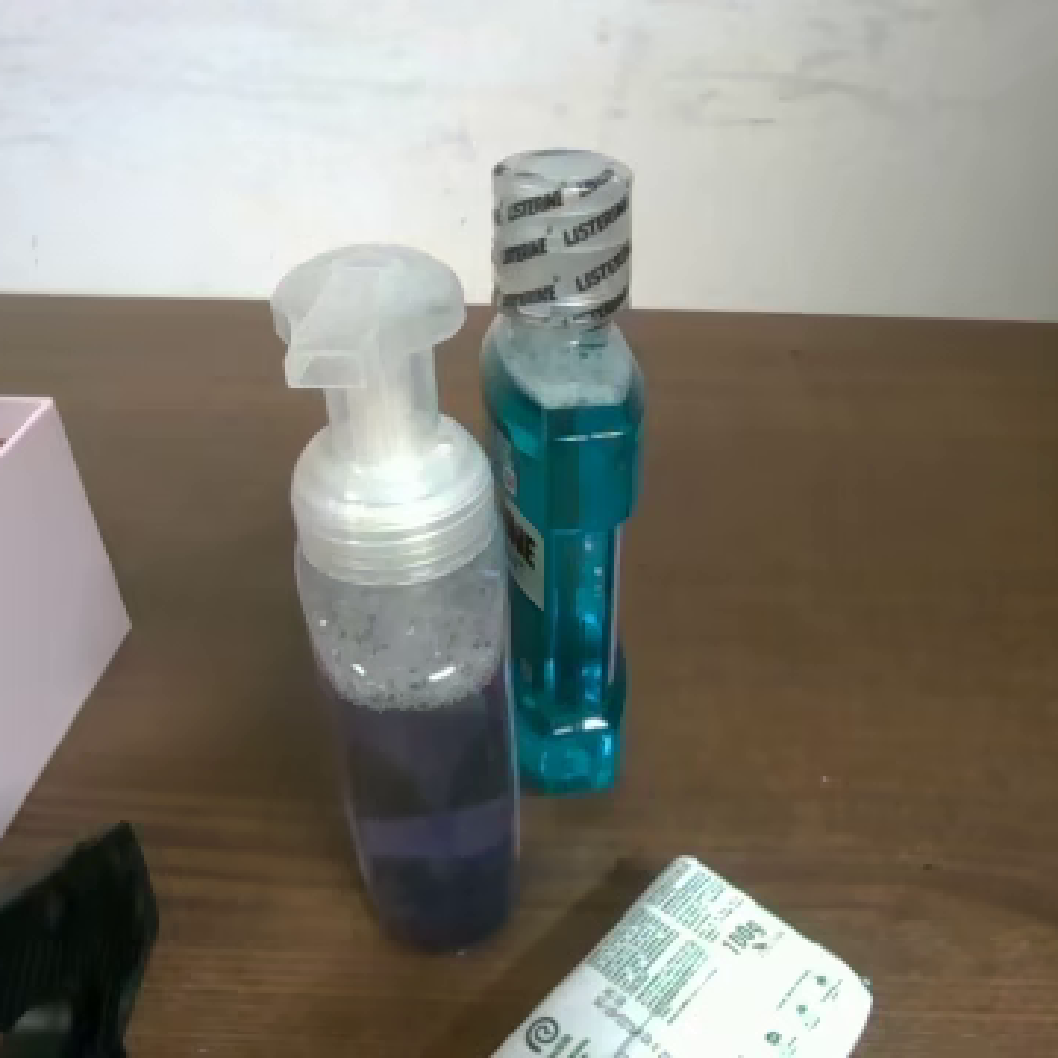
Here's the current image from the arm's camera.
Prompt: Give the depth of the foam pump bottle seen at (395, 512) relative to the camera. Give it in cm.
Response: ~18.1 centimeters

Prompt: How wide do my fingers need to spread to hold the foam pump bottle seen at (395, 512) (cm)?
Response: ~4.1 centimeters

